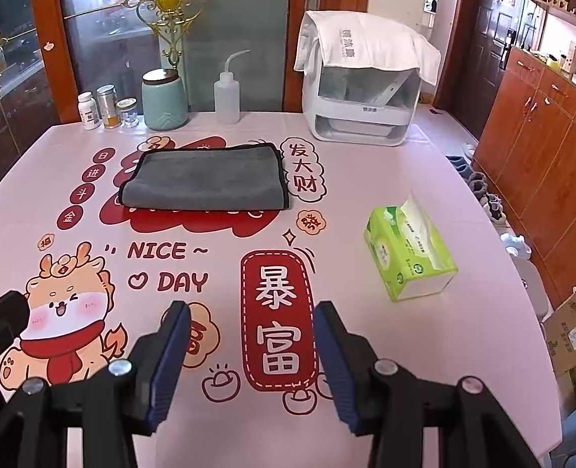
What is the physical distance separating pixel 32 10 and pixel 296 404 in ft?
3.61

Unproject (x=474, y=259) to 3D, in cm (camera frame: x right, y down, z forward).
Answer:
(34.6, 4.7, 49.0)

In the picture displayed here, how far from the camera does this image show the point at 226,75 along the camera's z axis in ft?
2.08

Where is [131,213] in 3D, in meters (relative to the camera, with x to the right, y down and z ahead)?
(-0.271, -0.035, 0.482)

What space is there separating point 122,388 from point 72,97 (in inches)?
36.35

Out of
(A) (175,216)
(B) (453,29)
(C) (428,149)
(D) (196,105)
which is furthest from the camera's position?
(B) (453,29)

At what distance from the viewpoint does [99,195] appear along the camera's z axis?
19.86 inches

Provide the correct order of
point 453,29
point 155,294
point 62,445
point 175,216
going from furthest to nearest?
point 453,29 → point 175,216 → point 155,294 → point 62,445

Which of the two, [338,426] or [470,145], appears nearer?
[338,426]

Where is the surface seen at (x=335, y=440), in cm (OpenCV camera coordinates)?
(6.1, 23.1, 28.7)

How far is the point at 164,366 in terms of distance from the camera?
3.29 inches

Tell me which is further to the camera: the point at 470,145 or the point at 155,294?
the point at 470,145

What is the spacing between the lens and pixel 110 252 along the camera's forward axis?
1.387ft

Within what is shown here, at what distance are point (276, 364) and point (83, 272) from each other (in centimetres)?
31.7

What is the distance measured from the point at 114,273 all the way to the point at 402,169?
2.001ft

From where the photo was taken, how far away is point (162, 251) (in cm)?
43.8

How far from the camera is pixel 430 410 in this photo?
0.07 meters

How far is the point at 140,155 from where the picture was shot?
0.60 metres

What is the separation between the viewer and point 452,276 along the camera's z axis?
0.40 metres

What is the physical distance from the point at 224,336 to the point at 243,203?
22.7 cm

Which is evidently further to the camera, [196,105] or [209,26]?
[196,105]

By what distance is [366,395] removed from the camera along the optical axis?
0.256 feet

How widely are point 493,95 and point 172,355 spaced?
10.410 ft
